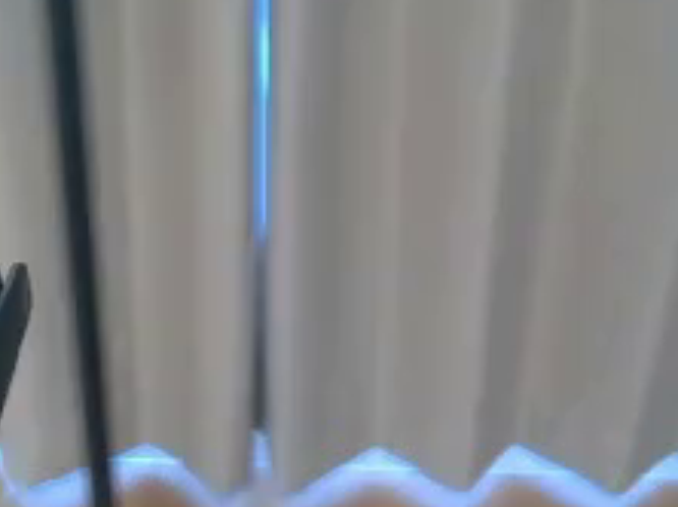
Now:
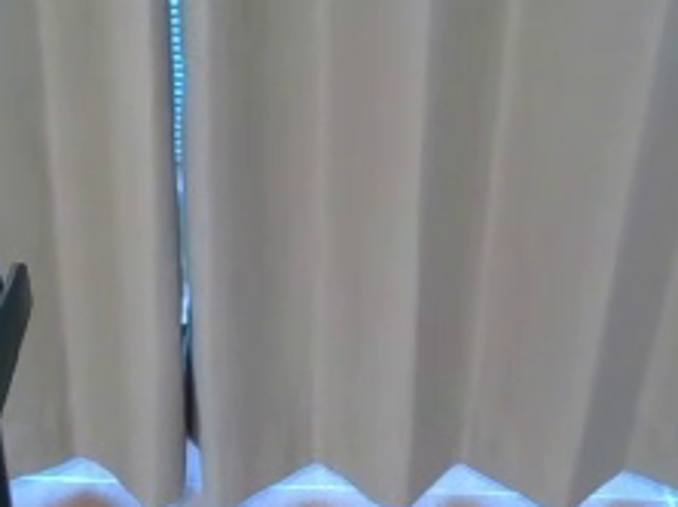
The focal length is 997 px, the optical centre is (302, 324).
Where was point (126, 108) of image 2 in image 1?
[211, 98]
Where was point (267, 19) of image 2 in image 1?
[349, 13]
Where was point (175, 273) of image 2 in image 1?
[249, 270]
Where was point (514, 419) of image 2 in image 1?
[571, 401]
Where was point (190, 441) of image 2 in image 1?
[258, 427]
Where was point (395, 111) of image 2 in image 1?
[469, 101]
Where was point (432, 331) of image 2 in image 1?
[496, 314]
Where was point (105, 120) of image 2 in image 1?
[188, 110]
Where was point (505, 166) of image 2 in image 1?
[570, 154]
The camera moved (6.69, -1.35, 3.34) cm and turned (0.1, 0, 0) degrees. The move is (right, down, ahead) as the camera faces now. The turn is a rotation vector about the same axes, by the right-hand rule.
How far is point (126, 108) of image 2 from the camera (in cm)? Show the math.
Match in image 1: (211, 98)
Lens distortion: small
Corrected for the turn = (211, 98) rotated by (-0.1, 0, 0) degrees = (211, 100)
Disparity in x = 211 - 126 = 85 px
Pixels from centre = 211 - 302 = -91 px
Depth = (focal length * move right - pixels from centre * move ahead) / disparity = (997 * 6.69 - (-91) * 3.34) / 85 = (6669.93 - (-303.94)) / 85 = 6973.87 / 85 = 82.0 cm
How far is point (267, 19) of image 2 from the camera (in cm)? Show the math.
Match in image 1: (349, 13)
Lens distortion: small
Corrected for the turn = (349, 13) rotated by (-0.1, 0, 0) degrees = (349, 15)
Disparity in x = 349 - 267 = 82 px
Pixels from centre = 349 - 302 = 47 px
Depth = (focal length * move right - pixels from centre * move ahead) / disparity = (997 * 6.69 - 47 * 3.34) / 82 = (6669.93 - 156.98) / 82 = 6512.95 / 82 = 79.4 cm
